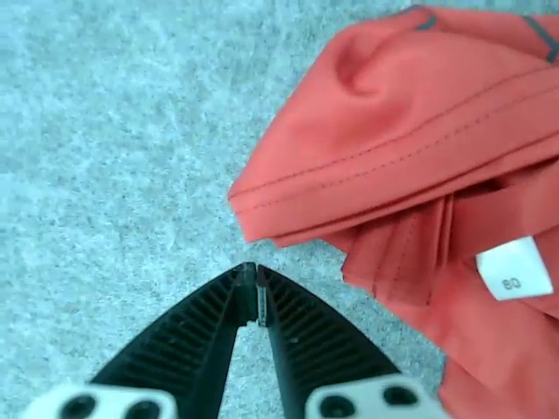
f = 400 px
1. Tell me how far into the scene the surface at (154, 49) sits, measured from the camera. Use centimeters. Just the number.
13.6
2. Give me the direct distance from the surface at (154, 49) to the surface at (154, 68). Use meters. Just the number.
0.006
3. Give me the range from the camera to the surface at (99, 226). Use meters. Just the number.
0.156
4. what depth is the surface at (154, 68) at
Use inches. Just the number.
5.4
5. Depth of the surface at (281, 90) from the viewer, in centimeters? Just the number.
13.8
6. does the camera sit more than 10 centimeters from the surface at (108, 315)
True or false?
true
